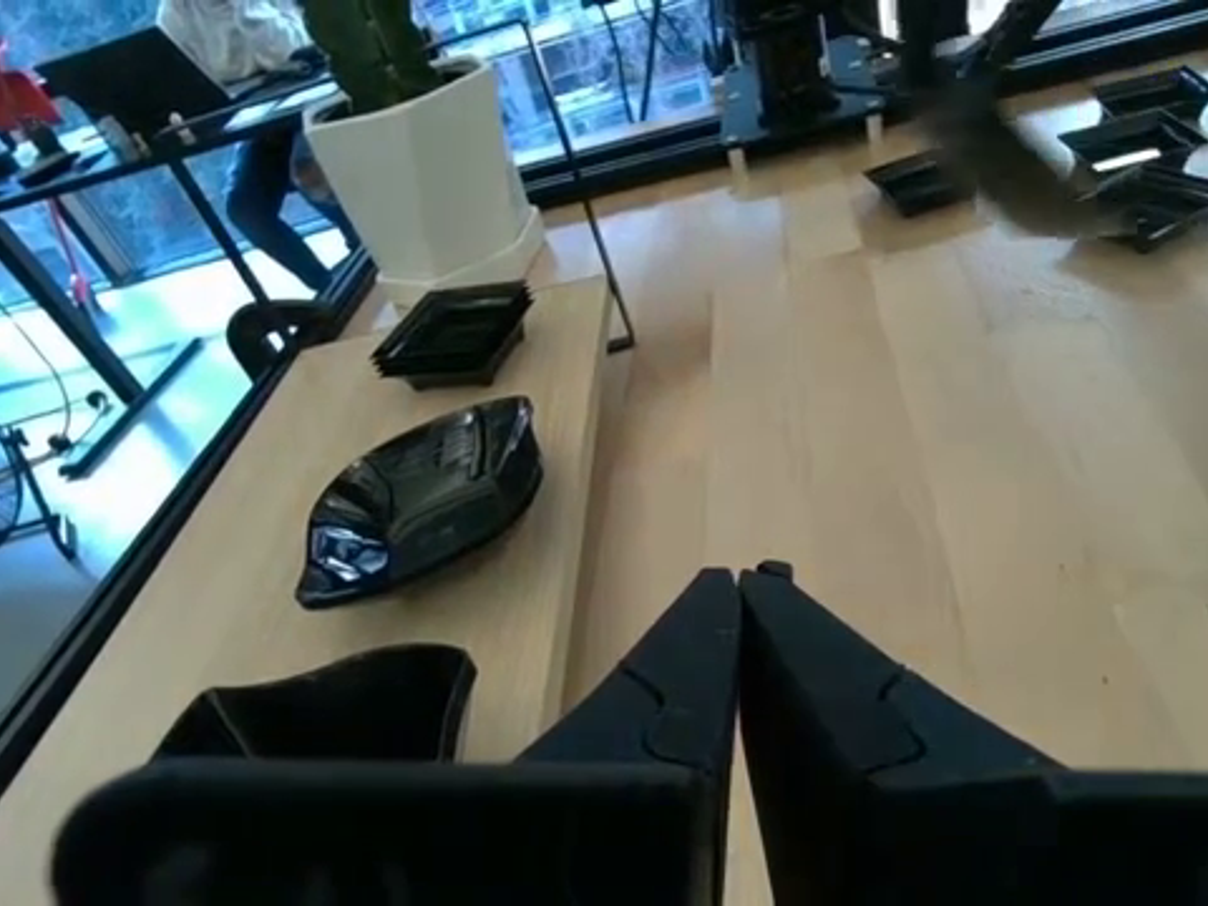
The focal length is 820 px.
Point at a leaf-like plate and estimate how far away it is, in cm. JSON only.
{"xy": [426, 494], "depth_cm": 29.7}
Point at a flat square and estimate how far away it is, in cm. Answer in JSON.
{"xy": [454, 328], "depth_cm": 39.8}
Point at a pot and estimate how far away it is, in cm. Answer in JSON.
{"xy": [426, 164], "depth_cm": 52.7}
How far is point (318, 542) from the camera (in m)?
0.297
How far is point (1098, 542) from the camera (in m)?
0.292
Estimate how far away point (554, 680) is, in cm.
26.4
